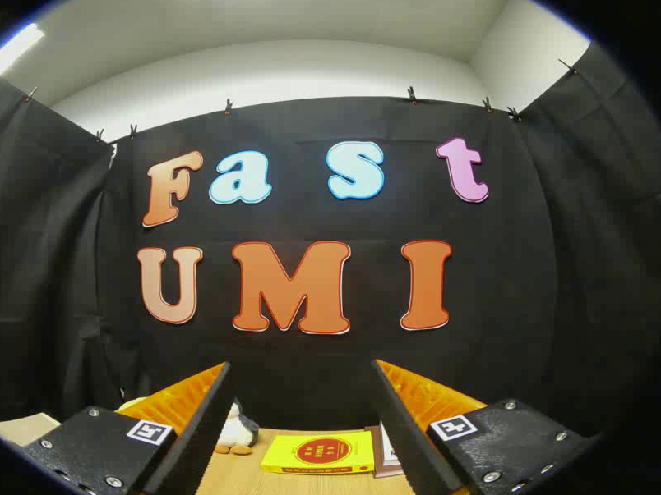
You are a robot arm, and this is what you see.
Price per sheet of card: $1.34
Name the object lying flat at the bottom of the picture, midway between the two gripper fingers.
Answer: A yellow box with a red oval
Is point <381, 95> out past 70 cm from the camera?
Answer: Yes.
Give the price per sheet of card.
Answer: $1.34
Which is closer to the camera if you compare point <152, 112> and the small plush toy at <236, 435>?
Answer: small plush toy at <236, 435>
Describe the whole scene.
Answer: Two dark gripper fingers with orange inner pads reach in over a light wooden table, where a yellow box and a penguin toy sit. Behind them, a black curtain is decorated with large colourful letters spelling "Fast UMI". A pale wall and ceiling show above the curtain.
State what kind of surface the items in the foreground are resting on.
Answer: A light wooden tabletop
